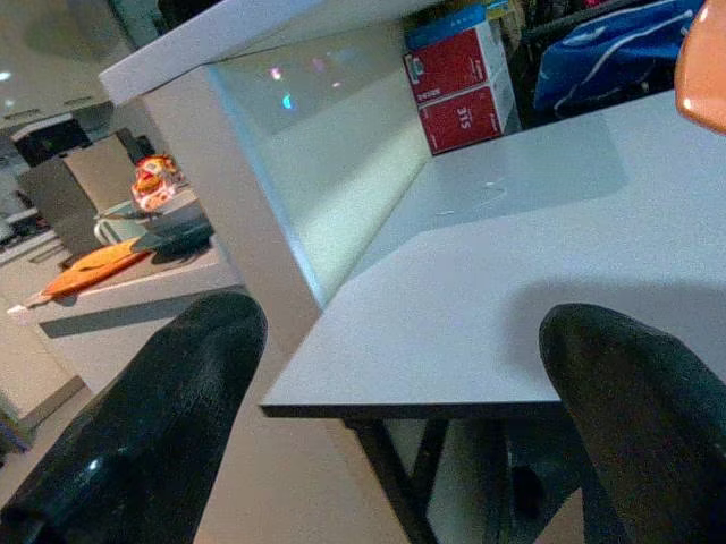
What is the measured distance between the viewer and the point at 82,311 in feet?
2.37

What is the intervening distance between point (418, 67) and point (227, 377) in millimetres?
914

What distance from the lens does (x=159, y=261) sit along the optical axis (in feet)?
2.18

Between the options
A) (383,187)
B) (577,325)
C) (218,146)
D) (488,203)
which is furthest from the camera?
(383,187)

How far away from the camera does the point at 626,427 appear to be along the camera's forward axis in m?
0.07

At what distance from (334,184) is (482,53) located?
46.6 cm

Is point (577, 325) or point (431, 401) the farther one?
point (431, 401)

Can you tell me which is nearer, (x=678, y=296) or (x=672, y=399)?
(x=672, y=399)

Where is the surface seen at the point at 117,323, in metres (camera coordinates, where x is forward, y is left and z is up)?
(0.728, 0.395, -0.079)

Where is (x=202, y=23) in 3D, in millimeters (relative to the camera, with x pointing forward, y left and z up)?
(394, 141, 216)

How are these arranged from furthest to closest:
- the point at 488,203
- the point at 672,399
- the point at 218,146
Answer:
the point at 488,203
the point at 218,146
the point at 672,399

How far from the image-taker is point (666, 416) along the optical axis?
2.52 inches

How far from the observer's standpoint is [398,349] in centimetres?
37.0

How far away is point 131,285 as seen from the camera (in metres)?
0.64

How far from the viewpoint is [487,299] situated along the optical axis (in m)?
0.39

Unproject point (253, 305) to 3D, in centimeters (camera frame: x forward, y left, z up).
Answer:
(9.5, 2.3, -0.7)

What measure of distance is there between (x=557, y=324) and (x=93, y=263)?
0.86 metres

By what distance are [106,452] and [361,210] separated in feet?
1.92

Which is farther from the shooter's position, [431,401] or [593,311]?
[431,401]

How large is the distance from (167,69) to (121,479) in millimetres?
437

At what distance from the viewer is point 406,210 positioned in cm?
65.6

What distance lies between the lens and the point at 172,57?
403 millimetres

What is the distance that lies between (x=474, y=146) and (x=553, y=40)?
1.612 ft
